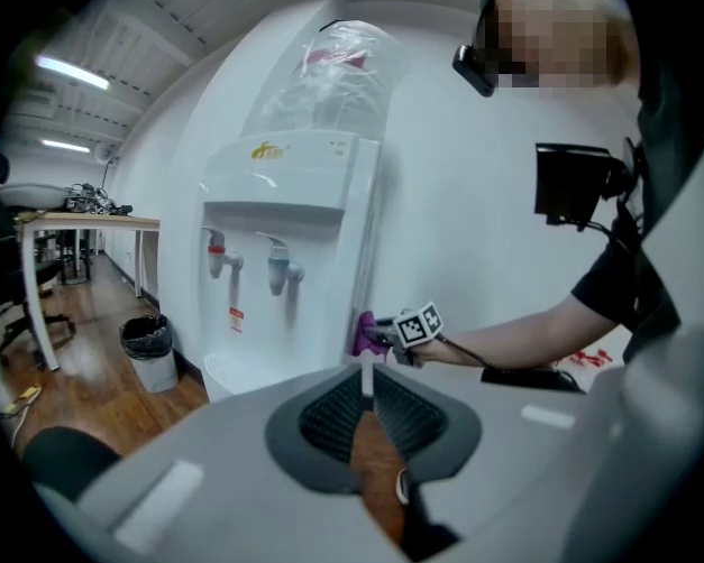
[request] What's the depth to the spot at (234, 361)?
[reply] ~26.0 cm
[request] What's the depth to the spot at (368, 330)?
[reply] ~42.9 cm
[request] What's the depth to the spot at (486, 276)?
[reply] ~48.9 cm
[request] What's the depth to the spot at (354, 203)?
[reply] ~17.4 cm
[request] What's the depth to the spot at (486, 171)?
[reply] ~45.2 cm
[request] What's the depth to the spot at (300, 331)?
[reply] ~23.4 cm
